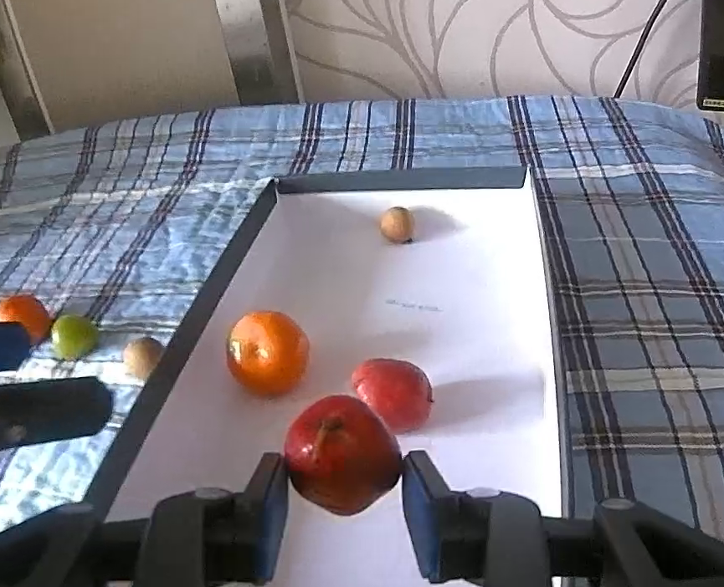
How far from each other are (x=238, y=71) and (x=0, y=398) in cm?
58.0

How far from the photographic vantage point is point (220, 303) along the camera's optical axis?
32.6 cm

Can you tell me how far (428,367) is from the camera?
302mm

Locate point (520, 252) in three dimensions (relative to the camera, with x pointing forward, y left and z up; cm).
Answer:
(36.7, -9.5, 2.5)

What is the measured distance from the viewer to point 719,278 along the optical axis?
33.1 cm

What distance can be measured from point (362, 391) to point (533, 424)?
0.078 meters

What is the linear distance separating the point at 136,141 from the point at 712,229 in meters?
0.515

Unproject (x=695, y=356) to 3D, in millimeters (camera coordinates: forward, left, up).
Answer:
(283, -170, -31)

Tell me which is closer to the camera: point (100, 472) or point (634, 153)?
point (100, 472)

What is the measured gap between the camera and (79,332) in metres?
0.349

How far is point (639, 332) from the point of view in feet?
0.999

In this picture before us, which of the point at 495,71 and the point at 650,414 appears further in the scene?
the point at 495,71

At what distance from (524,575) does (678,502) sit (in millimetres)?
188

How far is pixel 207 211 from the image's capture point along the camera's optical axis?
477 mm

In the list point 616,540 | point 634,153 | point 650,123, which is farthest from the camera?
point 650,123

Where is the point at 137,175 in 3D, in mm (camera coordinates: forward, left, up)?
(552, 210, 113)

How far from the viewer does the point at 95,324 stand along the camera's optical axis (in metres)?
0.379

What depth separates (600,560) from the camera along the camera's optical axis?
0.078 m

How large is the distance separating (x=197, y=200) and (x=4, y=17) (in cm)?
44.6

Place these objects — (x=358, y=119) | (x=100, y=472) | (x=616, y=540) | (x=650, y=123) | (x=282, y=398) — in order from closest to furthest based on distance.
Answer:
1. (x=616, y=540)
2. (x=100, y=472)
3. (x=282, y=398)
4. (x=650, y=123)
5. (x=358, y=119)

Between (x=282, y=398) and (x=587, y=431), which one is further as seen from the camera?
(x=282, y=398)

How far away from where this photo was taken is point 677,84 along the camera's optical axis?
627 millimetres

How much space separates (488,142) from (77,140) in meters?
0.417
